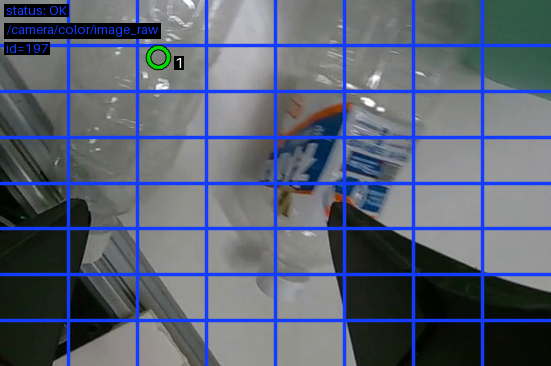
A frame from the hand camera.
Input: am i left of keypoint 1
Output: no
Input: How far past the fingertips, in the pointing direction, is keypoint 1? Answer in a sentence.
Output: I'd say 90 millimetres.
